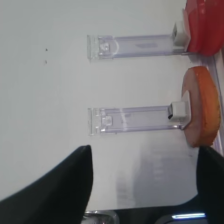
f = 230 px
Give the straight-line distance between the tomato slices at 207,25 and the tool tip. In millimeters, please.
~215 mm.
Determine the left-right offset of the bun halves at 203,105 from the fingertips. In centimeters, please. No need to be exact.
Right 6 cm.
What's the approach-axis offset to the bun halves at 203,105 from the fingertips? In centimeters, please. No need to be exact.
~10 cm.
